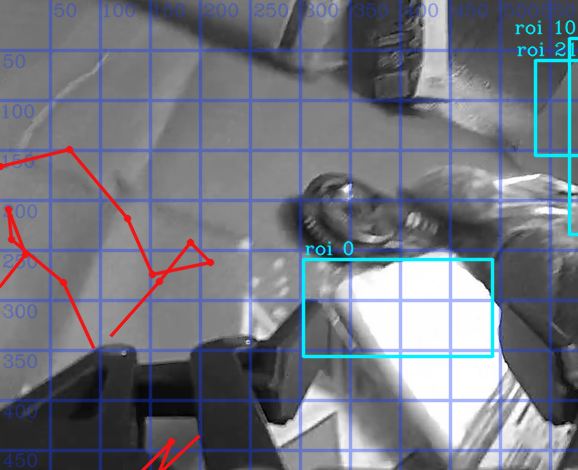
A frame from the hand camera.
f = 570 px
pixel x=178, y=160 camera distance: 0.249 metres
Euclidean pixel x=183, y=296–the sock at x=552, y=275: 0.158 metres
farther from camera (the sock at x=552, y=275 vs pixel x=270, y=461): The sock at x=552, y=275
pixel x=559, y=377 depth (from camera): 0.091 metres
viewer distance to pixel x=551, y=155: 0.403 metres
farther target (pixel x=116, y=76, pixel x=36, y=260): Pixel x=116, y=76
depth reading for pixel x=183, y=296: 0.195 metres
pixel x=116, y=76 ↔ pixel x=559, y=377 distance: 0.251 metres
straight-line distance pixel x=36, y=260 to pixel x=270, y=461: 0.137 metres
